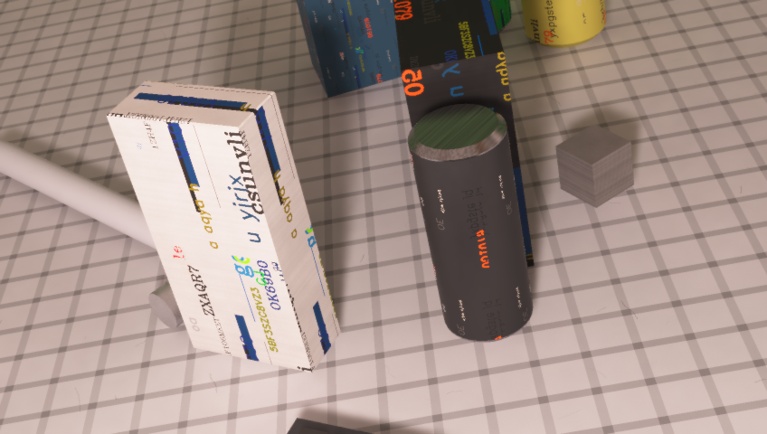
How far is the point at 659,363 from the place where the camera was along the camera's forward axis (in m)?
0.63

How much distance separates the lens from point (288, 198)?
2.065 ft

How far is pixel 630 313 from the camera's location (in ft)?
2.19

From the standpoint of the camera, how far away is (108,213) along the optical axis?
823mm

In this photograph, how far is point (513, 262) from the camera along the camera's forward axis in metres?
0.64

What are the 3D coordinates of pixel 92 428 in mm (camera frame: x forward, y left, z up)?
(673, 169, -123)

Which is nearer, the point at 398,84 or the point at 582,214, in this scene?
the point at 582,214

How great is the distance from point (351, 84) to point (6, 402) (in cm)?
38.1

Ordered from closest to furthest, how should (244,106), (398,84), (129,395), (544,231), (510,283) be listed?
(244,106)
(510,283)
(129,395)
(544,231)
(398,84)

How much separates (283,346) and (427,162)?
150mm

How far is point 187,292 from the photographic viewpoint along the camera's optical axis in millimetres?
682

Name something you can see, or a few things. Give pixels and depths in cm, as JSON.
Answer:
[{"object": "box", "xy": [228, 220], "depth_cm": 62.6}, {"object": "cube", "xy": [595, 165], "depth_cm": 73.8}]

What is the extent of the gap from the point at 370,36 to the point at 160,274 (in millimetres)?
268

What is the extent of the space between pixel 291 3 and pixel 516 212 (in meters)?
0.54

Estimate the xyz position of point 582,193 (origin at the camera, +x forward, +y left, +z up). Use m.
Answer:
(0.760, -0.131, 0.015)

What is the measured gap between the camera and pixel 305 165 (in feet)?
2.83

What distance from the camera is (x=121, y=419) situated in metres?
0.68
